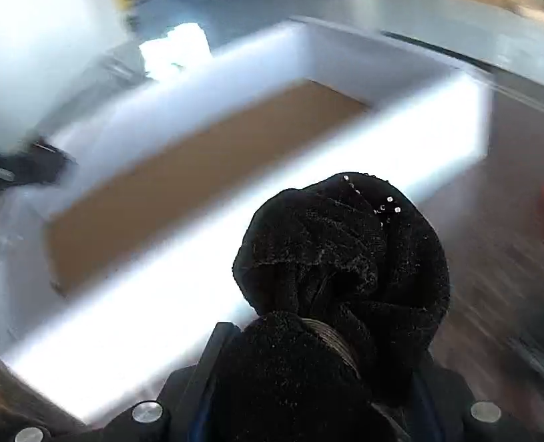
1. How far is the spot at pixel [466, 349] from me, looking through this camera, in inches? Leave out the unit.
10.8
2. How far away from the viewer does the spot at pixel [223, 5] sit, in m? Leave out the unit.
3.406
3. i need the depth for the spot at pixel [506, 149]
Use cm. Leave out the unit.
42.8
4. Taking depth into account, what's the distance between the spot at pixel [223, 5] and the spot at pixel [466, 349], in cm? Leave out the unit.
380.7
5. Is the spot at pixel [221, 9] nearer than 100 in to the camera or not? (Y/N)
N
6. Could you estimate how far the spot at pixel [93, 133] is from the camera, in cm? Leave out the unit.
50.5
